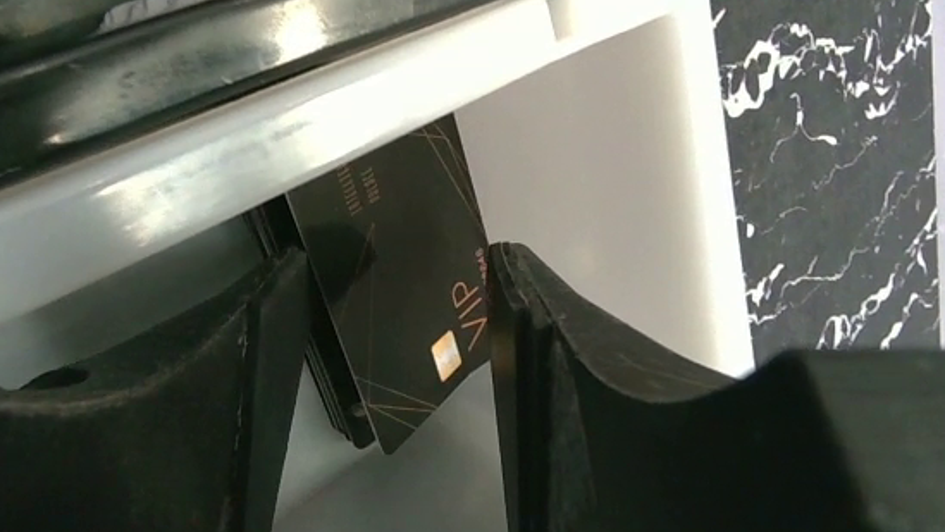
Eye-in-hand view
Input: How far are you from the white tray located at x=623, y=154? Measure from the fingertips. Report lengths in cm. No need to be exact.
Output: 5
